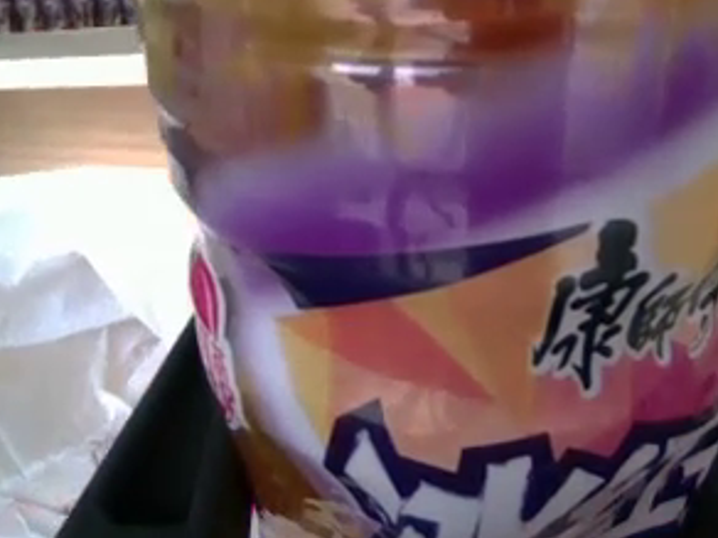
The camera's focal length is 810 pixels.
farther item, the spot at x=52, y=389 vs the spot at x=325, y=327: the spot at x=52, y=389
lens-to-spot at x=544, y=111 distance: 2.3 inches
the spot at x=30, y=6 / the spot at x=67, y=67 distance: 54.8 inches
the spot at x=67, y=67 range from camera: 19.9 inches
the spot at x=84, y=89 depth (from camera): 24.1 inches
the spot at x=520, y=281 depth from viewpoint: 2.5 inches
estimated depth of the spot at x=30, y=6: 68.0 inches
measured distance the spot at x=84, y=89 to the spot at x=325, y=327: 23.4 inches
